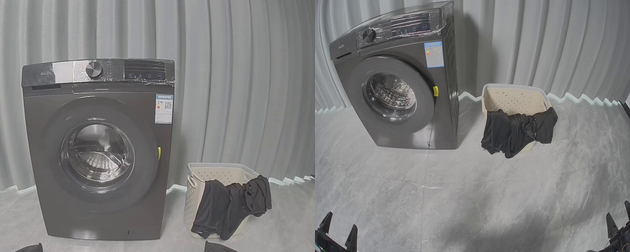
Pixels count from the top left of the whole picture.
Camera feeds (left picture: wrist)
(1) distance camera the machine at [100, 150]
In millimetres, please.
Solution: 695
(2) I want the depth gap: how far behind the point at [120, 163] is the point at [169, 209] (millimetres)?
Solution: 382
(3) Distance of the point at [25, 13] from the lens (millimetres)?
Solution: 877
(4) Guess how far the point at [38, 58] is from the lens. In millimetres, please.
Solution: 999
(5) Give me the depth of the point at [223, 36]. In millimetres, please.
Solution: 1238
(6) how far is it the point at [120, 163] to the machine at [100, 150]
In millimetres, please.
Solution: 103
